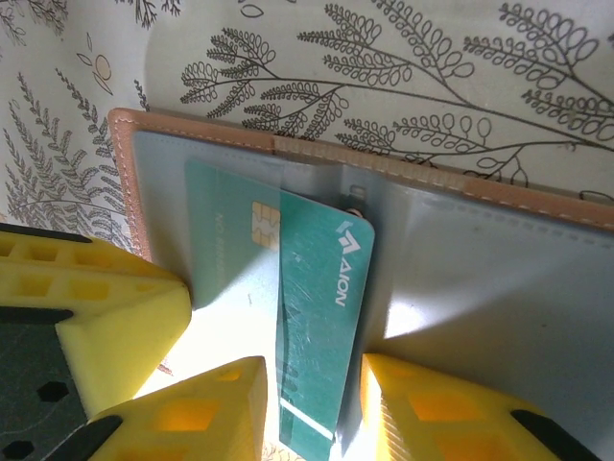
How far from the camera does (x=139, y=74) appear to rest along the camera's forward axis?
10.9 centimetres

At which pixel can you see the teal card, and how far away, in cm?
(321,297), 9.1 cm

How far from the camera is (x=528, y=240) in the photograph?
0.066m

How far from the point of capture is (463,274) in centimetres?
7.3

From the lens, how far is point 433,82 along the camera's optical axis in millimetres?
68

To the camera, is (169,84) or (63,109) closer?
(169,84)

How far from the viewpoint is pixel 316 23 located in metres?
0.076

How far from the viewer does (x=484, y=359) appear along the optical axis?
78 millimetres

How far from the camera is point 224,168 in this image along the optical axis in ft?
0.306

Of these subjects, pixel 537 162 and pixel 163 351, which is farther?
pixel 163 351

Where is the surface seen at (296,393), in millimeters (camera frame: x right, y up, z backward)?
(-4, -47, -109)

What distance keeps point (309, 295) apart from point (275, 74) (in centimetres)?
5.3

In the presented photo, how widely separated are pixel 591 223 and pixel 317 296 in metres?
0.057

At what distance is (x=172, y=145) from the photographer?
3.98 inches

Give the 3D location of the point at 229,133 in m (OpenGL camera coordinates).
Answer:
(-0.021, 0.025, -0.096)

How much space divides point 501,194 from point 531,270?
0.049 feet

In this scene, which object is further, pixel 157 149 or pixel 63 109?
pixel 63 109

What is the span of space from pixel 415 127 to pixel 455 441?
55 mm
